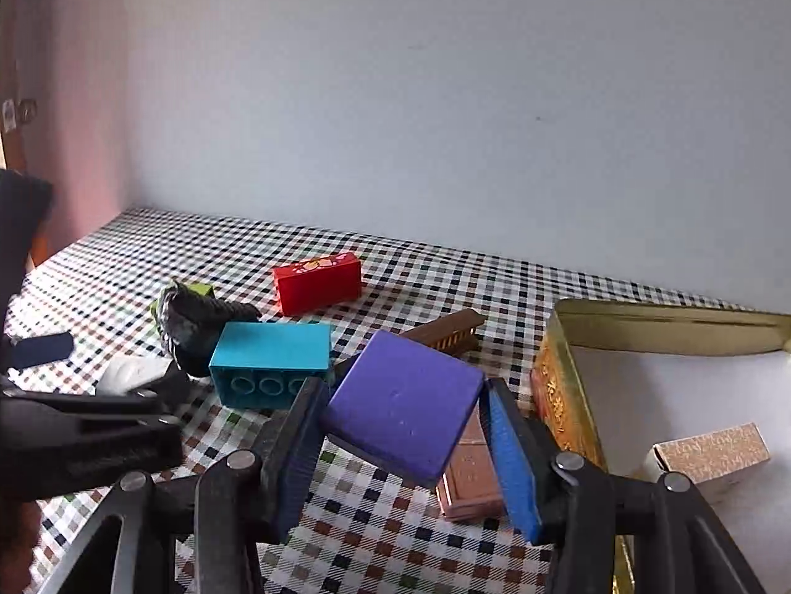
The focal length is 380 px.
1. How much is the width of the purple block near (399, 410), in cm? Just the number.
4
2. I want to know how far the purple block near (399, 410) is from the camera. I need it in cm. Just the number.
10
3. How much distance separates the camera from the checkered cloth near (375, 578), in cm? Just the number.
13
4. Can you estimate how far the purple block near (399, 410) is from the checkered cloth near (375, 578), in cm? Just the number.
9
